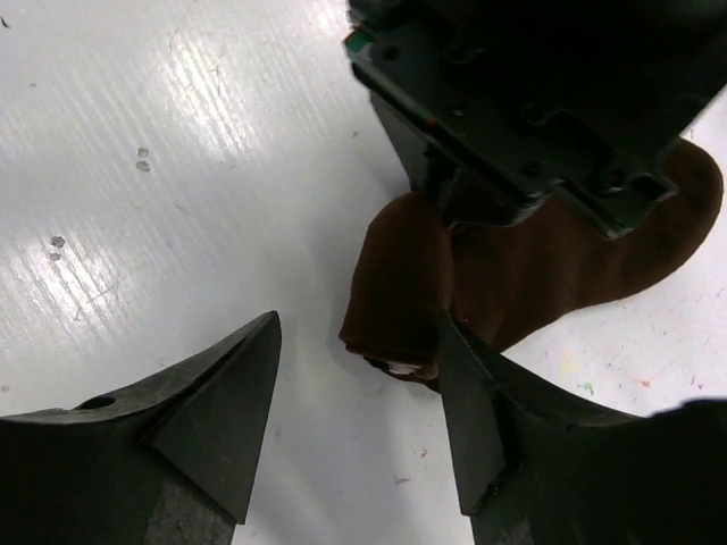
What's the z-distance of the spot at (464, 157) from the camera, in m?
0.103 meters
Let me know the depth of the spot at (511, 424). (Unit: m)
0.069 meters
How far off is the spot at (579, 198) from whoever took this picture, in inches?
3.6 inches
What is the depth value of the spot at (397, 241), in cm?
16.3 centimeters
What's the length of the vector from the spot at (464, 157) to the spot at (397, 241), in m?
0.063 meters
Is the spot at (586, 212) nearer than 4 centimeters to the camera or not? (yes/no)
no
